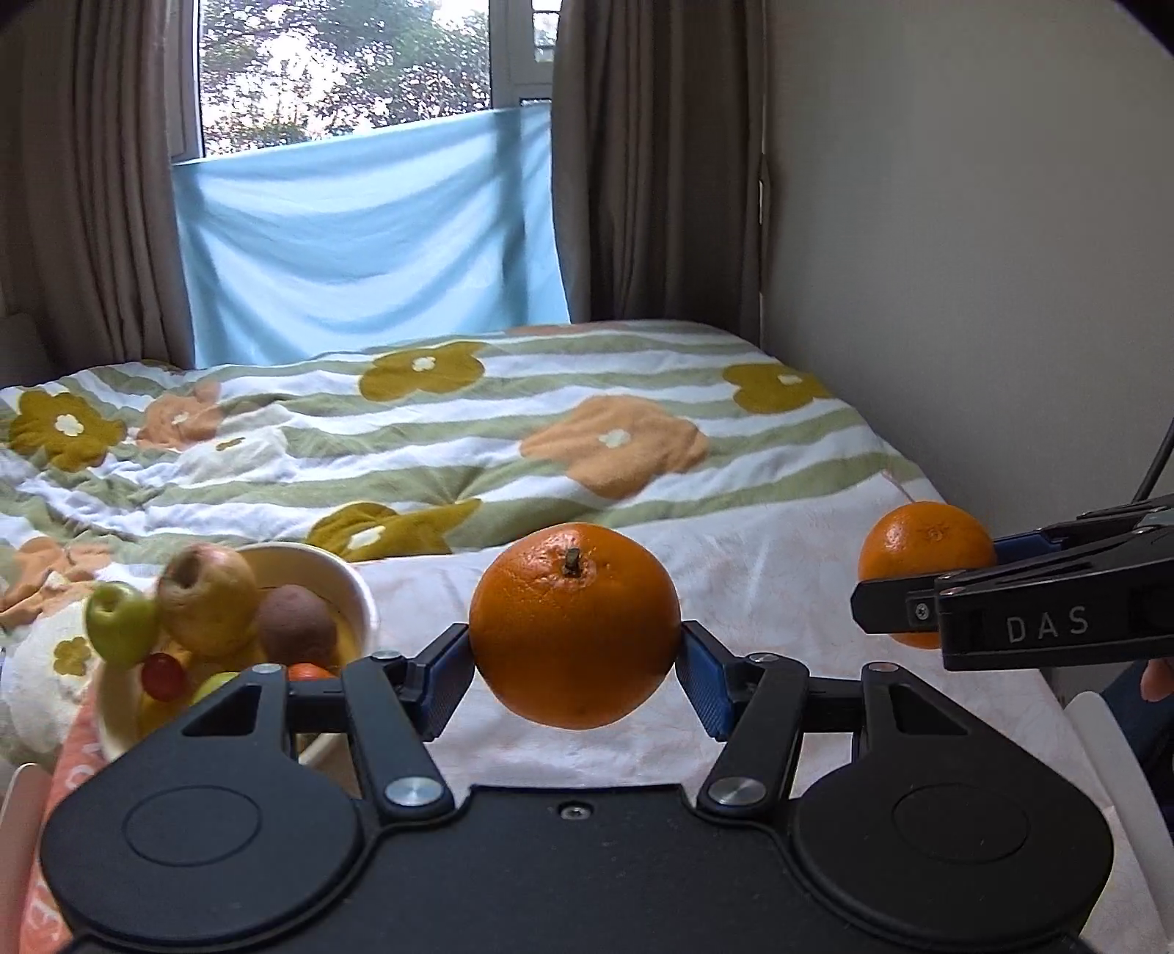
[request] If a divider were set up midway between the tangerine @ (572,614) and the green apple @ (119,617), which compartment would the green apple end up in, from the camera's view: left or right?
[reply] left
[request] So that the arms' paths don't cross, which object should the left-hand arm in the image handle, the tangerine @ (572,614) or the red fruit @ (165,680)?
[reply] the red fruit
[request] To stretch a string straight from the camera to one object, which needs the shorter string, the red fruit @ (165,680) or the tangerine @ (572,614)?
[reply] the tangerine
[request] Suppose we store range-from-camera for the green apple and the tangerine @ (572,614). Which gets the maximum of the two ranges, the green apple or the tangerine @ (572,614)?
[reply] the green apple
